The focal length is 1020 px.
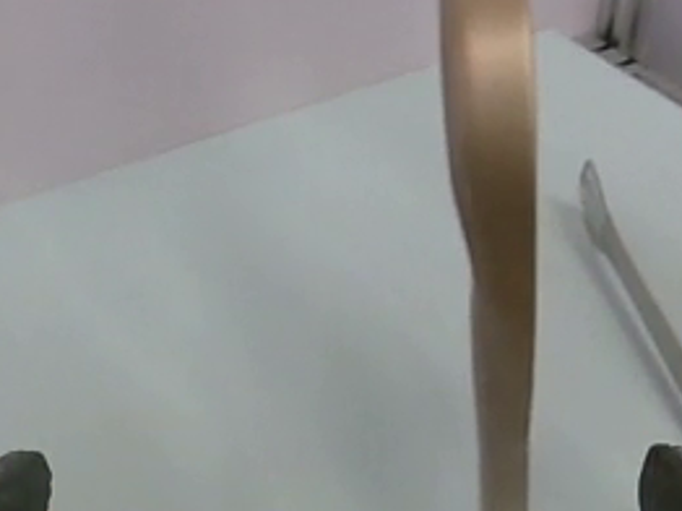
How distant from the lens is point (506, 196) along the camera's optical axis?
0.494 ft

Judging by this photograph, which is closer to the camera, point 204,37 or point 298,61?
point 204,37

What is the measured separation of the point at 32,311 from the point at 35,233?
79 millimetres

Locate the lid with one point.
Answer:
[482,113]

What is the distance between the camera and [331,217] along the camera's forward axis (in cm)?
67.4

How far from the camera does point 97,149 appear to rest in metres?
0.704

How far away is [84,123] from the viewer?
68.8 centimetres

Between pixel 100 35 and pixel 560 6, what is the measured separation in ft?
1.342

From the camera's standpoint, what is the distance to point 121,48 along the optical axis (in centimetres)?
67.3

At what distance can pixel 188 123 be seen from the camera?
73.3cm

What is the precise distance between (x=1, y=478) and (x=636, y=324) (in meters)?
0.503

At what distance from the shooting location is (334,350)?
0.575 m

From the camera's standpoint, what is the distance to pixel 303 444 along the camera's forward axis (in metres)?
0.520

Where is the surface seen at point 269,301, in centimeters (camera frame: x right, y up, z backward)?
(-4.3, -2.8, -60.9)

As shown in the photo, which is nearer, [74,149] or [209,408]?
[209,408]

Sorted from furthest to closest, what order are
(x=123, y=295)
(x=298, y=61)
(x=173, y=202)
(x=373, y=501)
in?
(x=298, y=61) > (x=173, y=202) > (x=123, y=295) > (x=373, y=501)

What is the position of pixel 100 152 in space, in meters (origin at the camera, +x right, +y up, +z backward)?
(-0.164, 0.069, -0.706)

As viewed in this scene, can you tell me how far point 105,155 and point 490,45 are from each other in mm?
594
